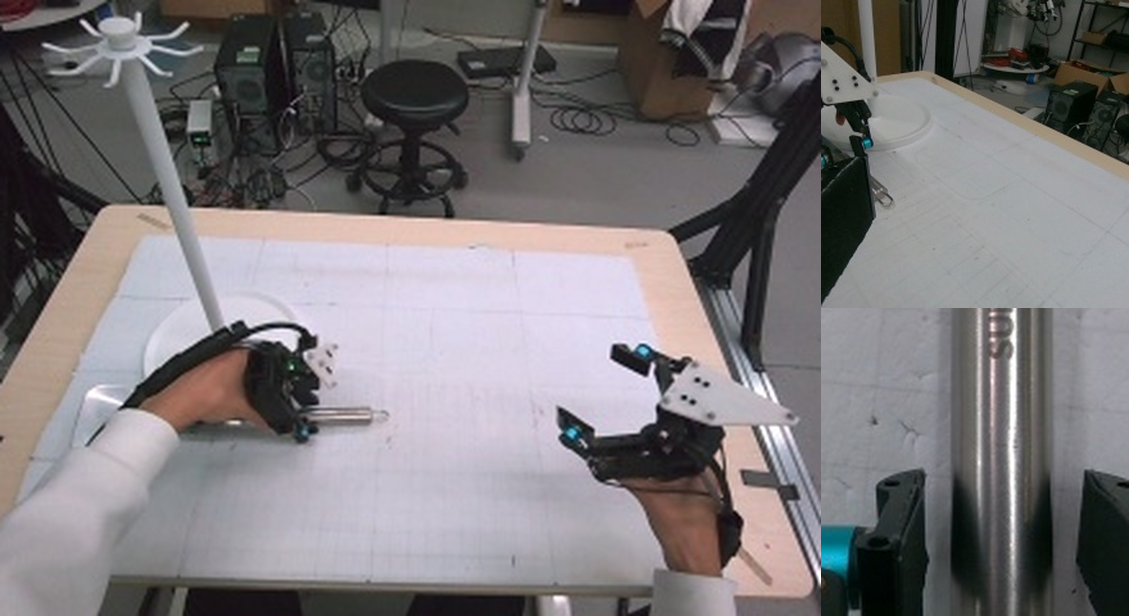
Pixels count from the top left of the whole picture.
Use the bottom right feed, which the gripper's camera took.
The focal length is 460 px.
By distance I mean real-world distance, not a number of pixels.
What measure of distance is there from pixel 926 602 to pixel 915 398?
0.051 m

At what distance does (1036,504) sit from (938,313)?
53 mm

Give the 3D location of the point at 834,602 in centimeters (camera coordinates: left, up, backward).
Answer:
(1.9, -1.9, -6.2)

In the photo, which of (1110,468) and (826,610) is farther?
(1110,468)

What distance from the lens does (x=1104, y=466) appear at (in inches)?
4.49

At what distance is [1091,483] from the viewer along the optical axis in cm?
9.1

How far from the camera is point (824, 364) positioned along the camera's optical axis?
11.4 cm

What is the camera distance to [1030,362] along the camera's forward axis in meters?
0.100

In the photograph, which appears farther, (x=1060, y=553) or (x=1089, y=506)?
(x=1060, y=553)

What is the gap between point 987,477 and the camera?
9.8 cm

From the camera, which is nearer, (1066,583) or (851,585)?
(851,585)

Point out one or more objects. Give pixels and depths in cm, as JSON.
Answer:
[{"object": "handle", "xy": [998, 391], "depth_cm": 9.9}]

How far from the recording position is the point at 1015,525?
0.096 m

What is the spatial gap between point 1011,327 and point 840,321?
4.3 centimetres

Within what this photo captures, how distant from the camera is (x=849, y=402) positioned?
0.114m

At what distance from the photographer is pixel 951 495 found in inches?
4.09

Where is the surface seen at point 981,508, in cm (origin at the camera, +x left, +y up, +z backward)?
(-0.1, -1.0, -9.7)
